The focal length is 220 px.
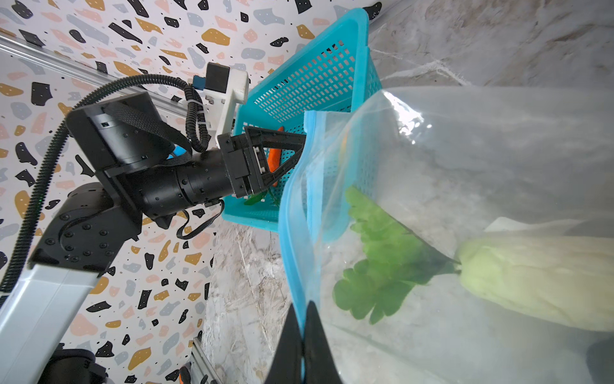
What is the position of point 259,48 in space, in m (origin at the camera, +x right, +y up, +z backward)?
(-0.097, 0.300, -0.487)

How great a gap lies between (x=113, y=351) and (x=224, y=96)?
2.624 ft

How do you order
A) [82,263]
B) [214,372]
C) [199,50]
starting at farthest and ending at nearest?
[214,372] → [199,50] → [82,263]

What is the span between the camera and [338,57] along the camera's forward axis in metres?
0.312

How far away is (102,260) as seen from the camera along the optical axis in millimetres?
215

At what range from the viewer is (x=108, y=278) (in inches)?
24.58

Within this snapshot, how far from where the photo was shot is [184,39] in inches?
18.96

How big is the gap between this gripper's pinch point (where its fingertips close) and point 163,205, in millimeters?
210

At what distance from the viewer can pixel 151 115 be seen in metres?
0.203

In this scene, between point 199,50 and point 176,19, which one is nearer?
point 176,19

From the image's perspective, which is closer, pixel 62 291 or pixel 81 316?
pixel 62 291

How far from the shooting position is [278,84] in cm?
40.0

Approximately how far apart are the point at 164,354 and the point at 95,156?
76.8 cm

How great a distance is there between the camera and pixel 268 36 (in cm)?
45.4

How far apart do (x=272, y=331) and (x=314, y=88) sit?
444 mm

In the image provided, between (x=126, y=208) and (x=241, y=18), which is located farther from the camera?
(x=241, y=18)

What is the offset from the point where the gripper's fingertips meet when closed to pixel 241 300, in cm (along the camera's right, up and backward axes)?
(-15.4, -21.1, -44.9)

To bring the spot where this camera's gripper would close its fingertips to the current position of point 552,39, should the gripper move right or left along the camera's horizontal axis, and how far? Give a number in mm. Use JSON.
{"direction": "right", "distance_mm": 231}

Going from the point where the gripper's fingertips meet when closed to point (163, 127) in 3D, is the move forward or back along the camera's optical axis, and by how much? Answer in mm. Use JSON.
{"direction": "forward", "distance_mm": 114}

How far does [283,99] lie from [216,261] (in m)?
0.541

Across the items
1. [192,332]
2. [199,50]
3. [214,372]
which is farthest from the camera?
[192,332]

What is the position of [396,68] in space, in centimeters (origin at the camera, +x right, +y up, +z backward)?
(14.0, 16.8, -31.8)

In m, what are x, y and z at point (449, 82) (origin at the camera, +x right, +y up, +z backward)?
(0.177, 0.122, -0.259)

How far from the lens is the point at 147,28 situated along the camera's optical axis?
0.467 m

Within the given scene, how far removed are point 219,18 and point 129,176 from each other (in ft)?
1.204

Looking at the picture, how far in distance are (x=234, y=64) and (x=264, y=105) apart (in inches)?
6.45

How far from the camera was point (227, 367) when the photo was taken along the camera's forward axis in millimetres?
538
